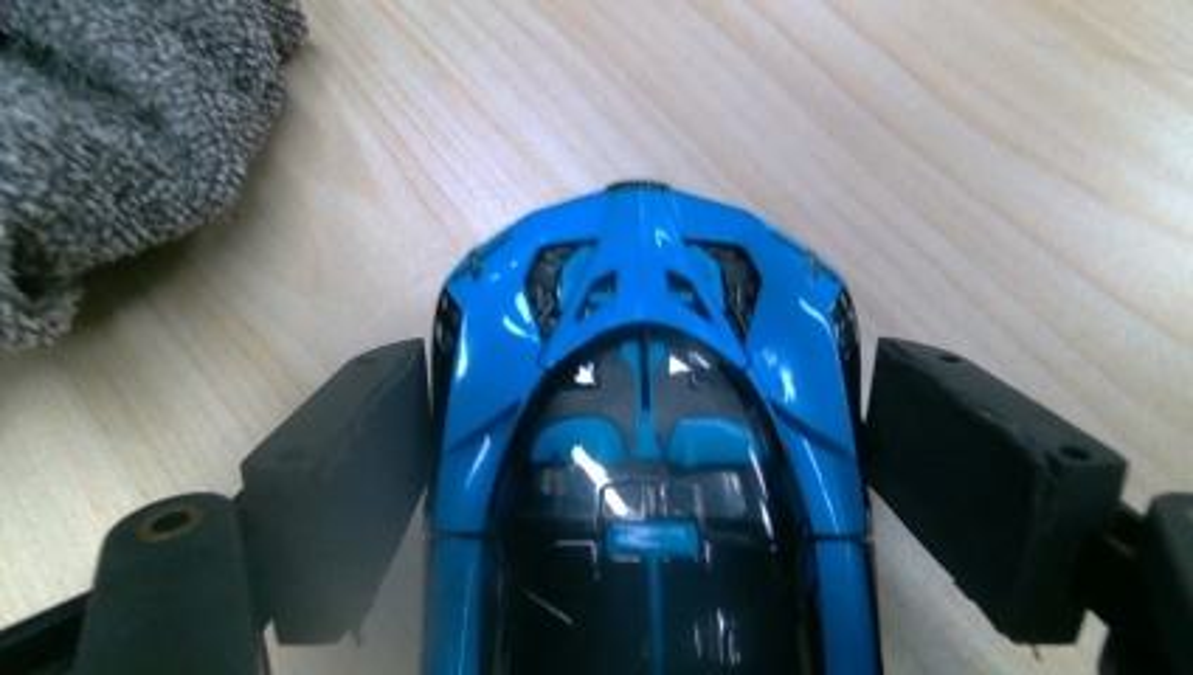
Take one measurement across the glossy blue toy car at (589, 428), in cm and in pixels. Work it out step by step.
Real span ≈ 5.3 cm
Opposite edges: (443, 428), (856, 428)
Span in the image = 856 - 443 = 413 px
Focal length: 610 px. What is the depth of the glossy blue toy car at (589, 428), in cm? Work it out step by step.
Depth = focal length * real span / span in the image = 610 * 5.3 / 413 = 7.8 cm
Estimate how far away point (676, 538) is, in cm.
7.1
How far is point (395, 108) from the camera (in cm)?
13.8
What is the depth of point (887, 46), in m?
0.138
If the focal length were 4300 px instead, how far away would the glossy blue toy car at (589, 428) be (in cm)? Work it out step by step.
Depth = focal length * real span / span in the image = 4300 * 5.3 / 413 = 55.2 cm
